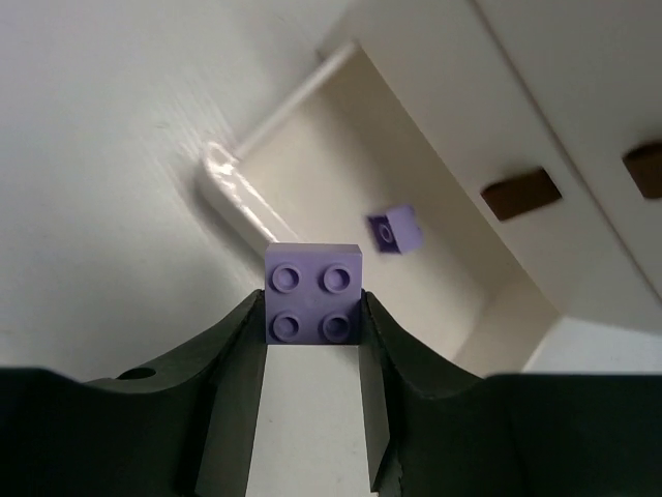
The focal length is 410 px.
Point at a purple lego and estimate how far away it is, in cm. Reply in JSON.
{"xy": [313, 284], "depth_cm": 13.3}
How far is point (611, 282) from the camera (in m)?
0.23
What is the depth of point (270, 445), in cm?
29.2
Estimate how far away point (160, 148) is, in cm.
26.2
